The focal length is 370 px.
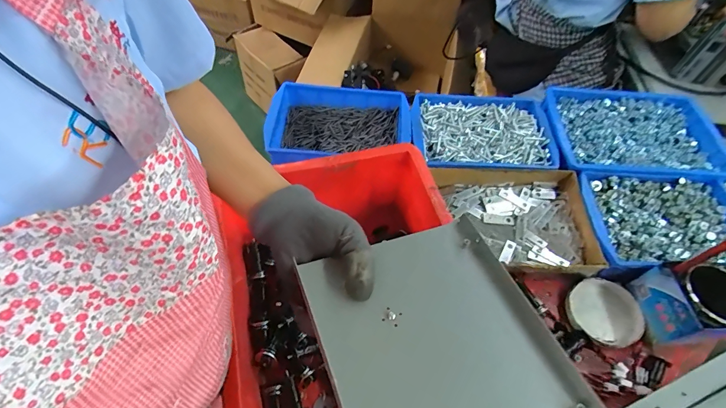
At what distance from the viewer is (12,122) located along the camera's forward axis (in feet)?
0.463

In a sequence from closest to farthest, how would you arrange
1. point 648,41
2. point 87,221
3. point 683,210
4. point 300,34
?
point 87,221 → point 683,210 → point 648,41 → point 300,34

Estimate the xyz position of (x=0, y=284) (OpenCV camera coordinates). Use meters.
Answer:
(-0.133, 0.029, 0.136)

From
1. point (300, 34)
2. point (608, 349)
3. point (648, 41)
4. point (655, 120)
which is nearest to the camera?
point (608, 349)

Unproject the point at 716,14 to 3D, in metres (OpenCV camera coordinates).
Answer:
(0.948, -0.509, 1.011)

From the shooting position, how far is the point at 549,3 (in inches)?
33.83

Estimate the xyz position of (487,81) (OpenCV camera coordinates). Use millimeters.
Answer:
(381, -376, 1146)

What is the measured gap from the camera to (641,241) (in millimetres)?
596

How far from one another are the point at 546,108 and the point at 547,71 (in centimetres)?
27.2

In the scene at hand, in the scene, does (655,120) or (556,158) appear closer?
(556,158)

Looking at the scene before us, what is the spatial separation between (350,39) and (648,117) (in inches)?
42.06

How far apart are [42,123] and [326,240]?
0.202 m

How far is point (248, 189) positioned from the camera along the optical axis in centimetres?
33.9

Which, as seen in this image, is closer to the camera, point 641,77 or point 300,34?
point 641,77

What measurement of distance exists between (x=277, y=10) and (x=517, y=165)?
1402 millimetres

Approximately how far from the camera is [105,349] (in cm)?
17.6

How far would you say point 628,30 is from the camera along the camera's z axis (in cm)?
95.2

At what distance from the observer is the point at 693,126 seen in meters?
0.766

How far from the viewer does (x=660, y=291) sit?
0.531 m

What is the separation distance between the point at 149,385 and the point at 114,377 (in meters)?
0.021

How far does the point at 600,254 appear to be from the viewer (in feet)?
1.837

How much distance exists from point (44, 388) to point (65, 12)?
0.157 m

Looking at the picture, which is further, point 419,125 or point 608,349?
point 419,125
